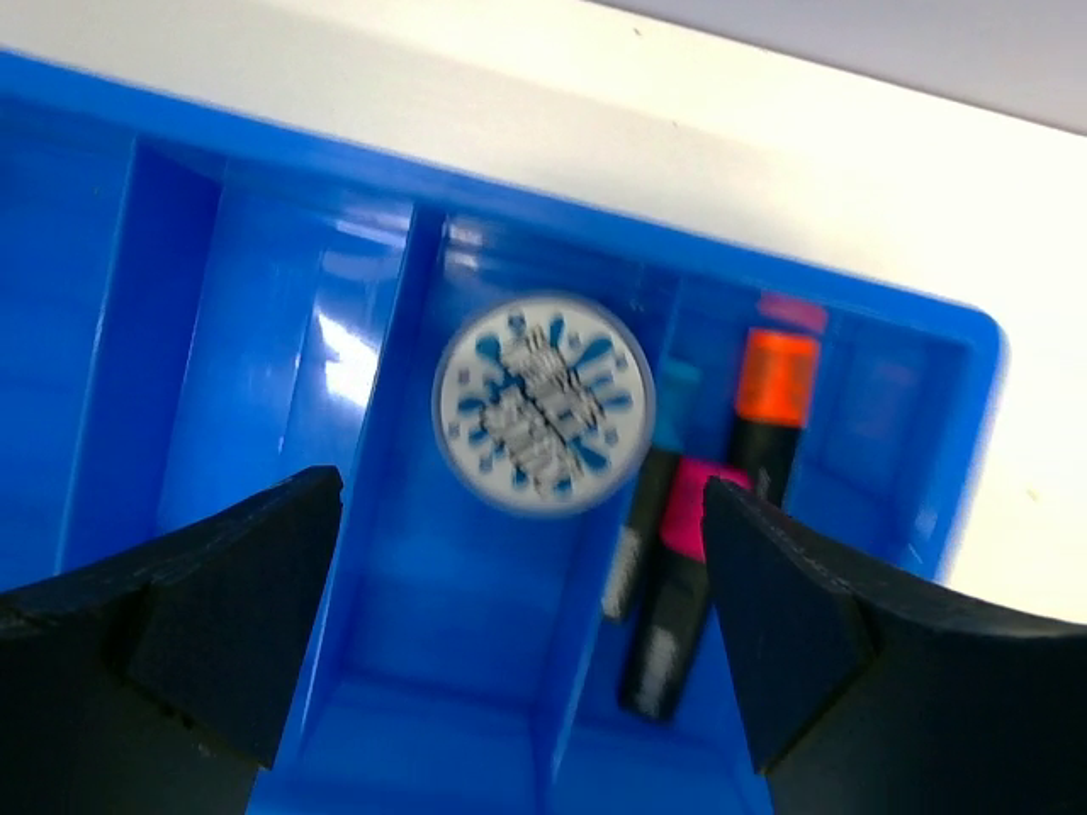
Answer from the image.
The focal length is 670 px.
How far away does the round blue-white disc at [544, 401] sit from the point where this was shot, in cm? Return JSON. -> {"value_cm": 18.7}
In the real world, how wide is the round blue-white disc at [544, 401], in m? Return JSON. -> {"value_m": 0.061}
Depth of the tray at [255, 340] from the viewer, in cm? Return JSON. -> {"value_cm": 24.8}
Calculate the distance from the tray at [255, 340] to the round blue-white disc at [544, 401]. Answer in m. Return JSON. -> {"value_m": 0.126}
